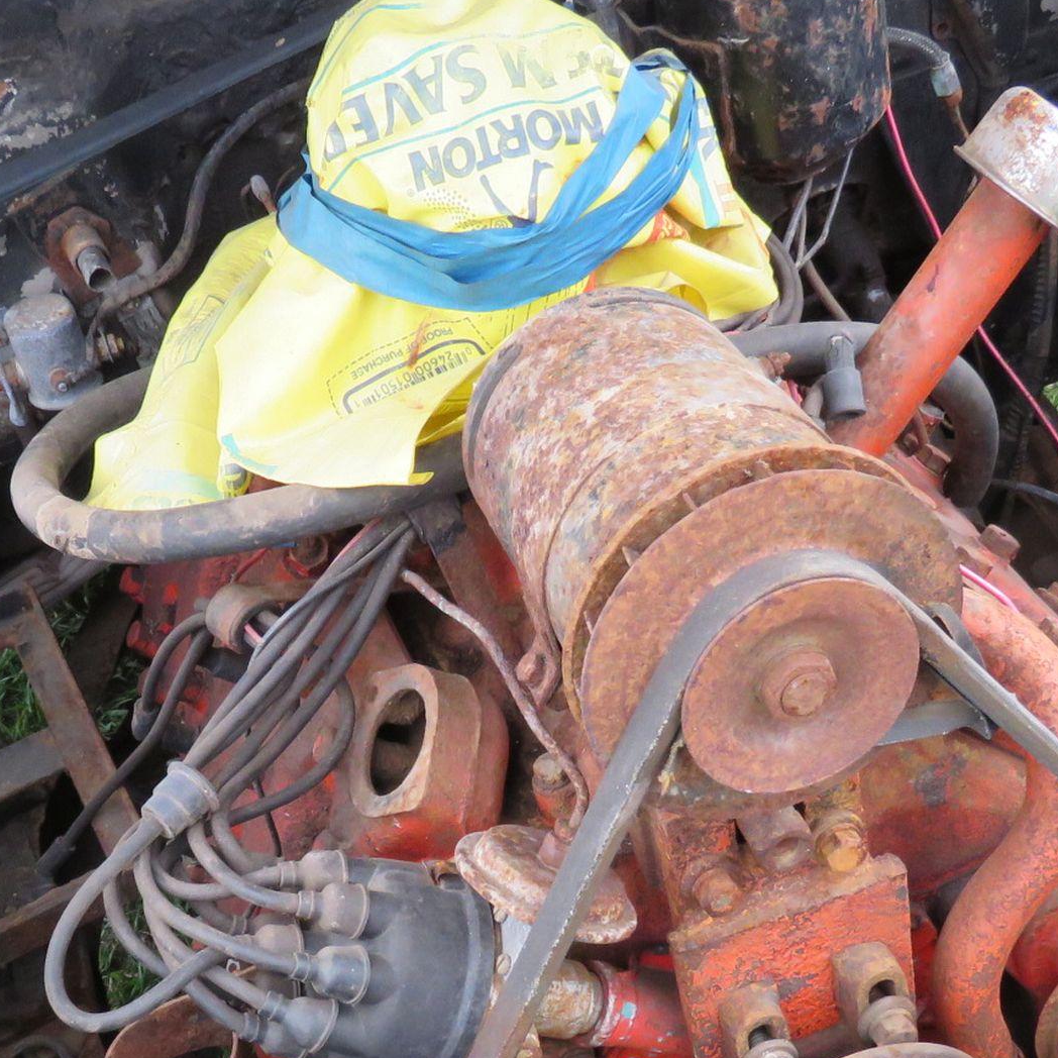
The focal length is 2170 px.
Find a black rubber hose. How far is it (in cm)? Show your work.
Position in the image: (187, 520)
Edge pixels: (10, 485), (464, 490)
Size in the image = sqrt((464 - 10)**2 + (490 - 485)**2) = 454 px
True size ~ 21.2 cm
Distance = focal length * true size / size in the image = 2170 * 21.2 / 454 = 101.3 cm
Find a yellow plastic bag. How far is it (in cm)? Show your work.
Position in the image: (431, 162)
Edge pixels: (98, 505), (623, 61)
Size in the image = sqrt((623 - 98)**2 + (505 - 61)**2) = 688 px
True size ~ 31.5 cm
Distance = focal length * true size / size in the image = 2170 * 31.5 / 688 = 99.4 cm
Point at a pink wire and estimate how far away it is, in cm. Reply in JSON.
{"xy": [1007, 372], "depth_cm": 128.7}
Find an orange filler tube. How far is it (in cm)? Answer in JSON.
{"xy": [981, 252], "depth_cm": 93.5}
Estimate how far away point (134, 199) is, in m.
1.180
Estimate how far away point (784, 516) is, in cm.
77.1
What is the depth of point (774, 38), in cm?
109.8
